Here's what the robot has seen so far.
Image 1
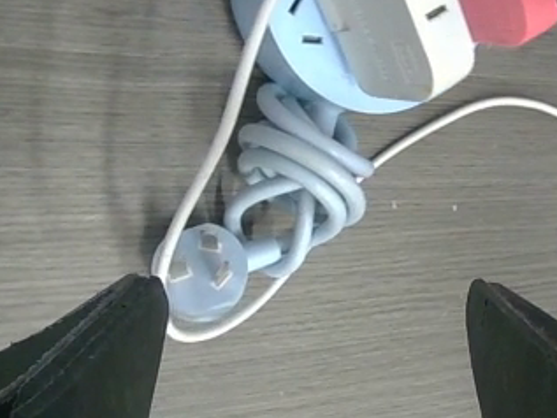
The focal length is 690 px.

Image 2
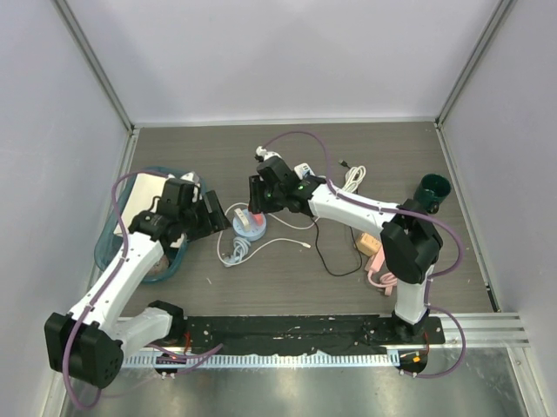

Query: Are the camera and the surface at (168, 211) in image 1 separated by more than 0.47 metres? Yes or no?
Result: no
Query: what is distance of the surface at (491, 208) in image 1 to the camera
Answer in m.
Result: 0.338 metres
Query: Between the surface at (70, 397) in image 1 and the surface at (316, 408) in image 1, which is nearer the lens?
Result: the surface at (70, 397) in image 1
